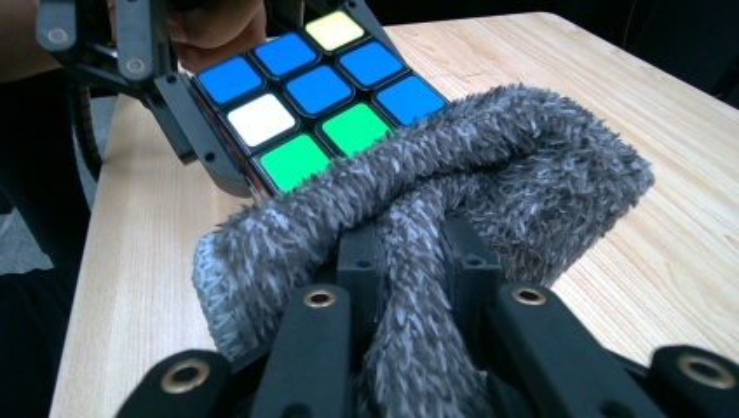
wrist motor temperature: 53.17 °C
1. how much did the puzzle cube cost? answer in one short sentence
i can't tell what the cube cost from a photo.
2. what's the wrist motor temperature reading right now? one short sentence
the wrist motor is reading 53.17 °C.
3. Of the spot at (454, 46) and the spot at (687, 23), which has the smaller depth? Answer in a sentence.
The spot at (454, 46) and the spot at (687, 23) differ in depth, and the closer of them is the spot at (454, 46).
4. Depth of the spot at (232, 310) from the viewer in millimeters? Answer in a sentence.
The distance between the camera and the spot at (232, 310) comes out to 75 millimetres.
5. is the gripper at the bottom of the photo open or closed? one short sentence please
it's closed on the fuzzy grey cloth.
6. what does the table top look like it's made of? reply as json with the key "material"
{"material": "wood"}
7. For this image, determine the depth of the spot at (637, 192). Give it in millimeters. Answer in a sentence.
The camera sees the spot at (637, 192) at a depth of 87 millimetres.
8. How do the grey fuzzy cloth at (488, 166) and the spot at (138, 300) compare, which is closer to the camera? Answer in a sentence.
Of the grey fuzzy cloth at (488, 166) and the spot at (138, 300), the one in front from the camera's view is the grey fuzzy cloth at (488, 166).
